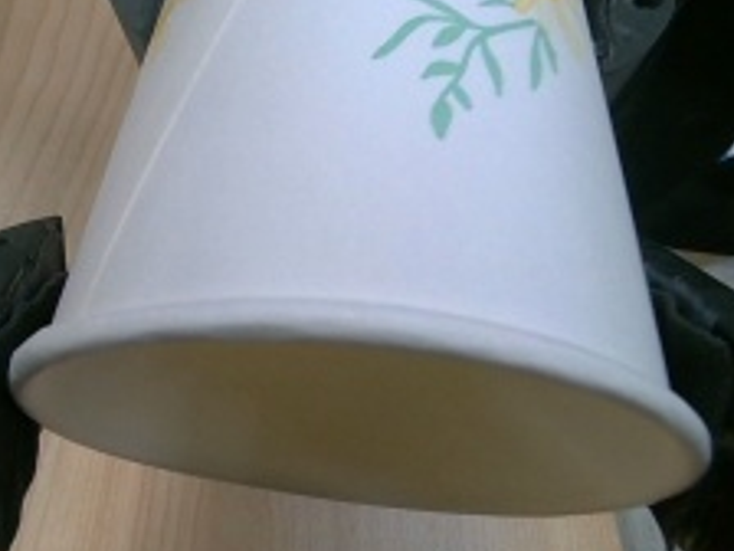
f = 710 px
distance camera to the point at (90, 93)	10.5 inches.
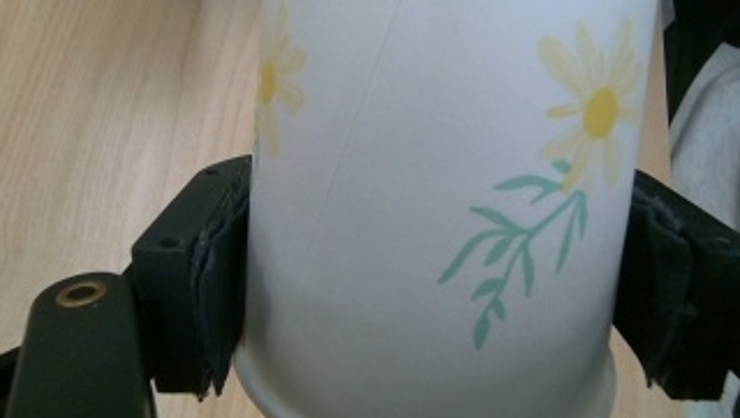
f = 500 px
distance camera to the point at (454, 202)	2.4 inches.
